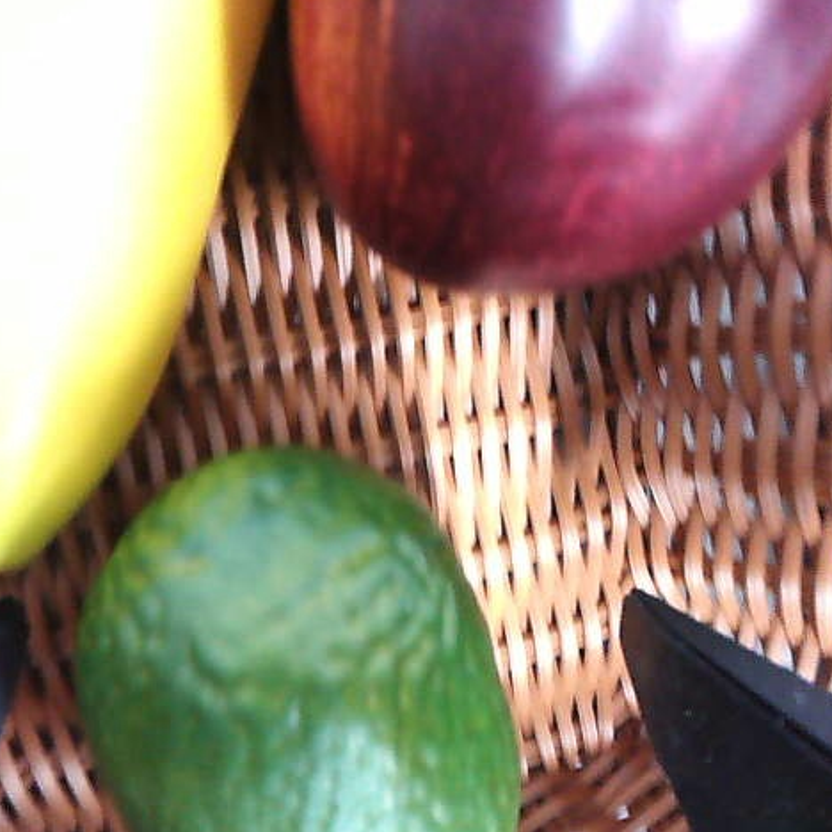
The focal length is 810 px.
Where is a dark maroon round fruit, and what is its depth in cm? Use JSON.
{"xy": [509, 141], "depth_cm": 8.2}
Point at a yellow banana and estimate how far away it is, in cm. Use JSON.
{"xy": [47, 144], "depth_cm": 9.1}
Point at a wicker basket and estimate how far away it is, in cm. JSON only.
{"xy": [665, 431], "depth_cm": 14.3}
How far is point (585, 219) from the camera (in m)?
0.09
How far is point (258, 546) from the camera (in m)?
0.10
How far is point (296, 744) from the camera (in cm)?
9.0
